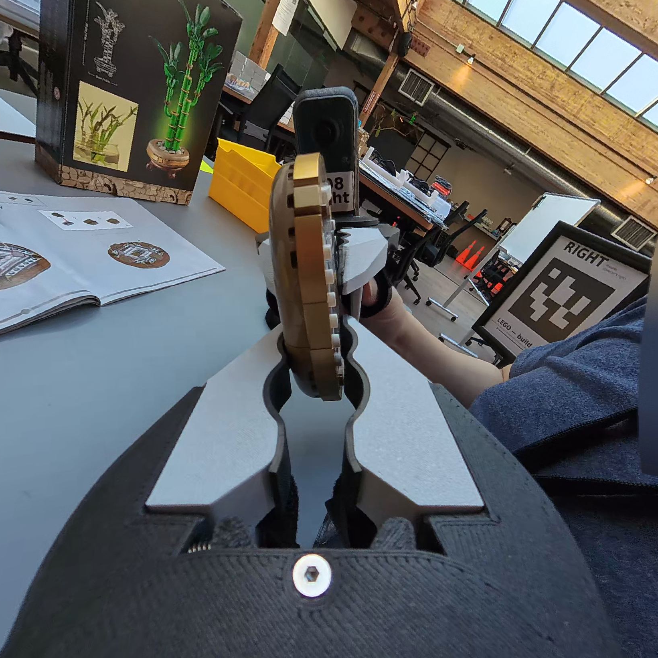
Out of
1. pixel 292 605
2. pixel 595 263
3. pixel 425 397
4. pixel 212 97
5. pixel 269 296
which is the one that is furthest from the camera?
pixel 595 263

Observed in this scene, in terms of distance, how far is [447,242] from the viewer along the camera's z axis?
3436mm

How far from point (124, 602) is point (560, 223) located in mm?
955

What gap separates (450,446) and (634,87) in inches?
299.78

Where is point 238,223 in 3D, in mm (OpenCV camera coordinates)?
(-173, -197, 630)

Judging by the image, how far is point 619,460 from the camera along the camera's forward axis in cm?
15.8

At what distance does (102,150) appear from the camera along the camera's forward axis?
41.9cm

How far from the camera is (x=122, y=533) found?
2.21 inches

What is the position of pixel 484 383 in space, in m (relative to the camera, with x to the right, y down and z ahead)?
(0.172, 0.063, 0.356)

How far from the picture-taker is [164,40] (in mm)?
401

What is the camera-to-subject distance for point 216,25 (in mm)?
435

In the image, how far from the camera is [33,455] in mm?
178

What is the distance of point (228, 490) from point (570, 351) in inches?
12.50

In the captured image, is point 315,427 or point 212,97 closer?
point 315,427

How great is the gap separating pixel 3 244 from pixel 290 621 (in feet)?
1.188

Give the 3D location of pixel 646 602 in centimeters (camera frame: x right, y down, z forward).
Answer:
(11.4, 9.9, 11.1)

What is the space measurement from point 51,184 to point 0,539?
41.7cm

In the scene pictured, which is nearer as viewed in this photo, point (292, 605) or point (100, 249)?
point (292, 605)

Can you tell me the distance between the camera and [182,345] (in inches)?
12.16

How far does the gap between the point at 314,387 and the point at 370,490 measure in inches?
2.07

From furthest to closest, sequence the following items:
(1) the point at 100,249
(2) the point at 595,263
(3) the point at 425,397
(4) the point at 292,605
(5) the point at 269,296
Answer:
(2) the point at 595,263 → (1) the point at 100,249 → (5) the point at 269,296 → (3) the point at 425,397 → (4) the point at 292,605

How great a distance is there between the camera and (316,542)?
22.6 centimetres
